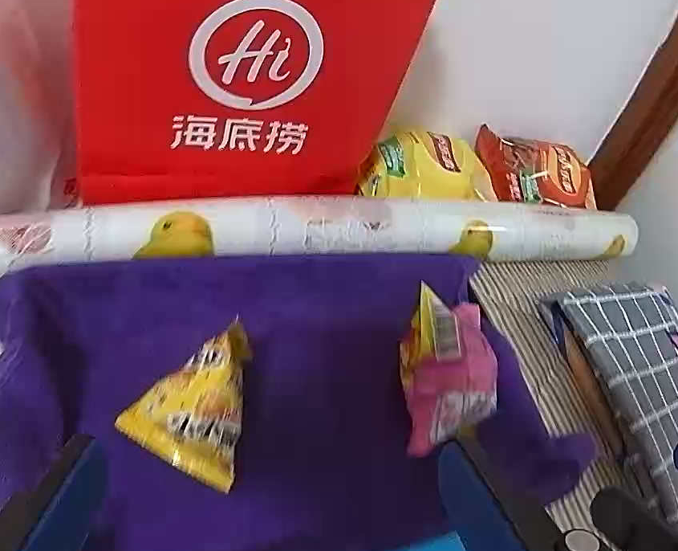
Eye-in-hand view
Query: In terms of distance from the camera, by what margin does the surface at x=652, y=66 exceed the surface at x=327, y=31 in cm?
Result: 26.6cm
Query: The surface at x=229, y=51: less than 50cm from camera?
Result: yes
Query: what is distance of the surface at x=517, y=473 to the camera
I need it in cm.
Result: 29.6cm
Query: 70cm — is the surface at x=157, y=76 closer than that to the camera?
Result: yes
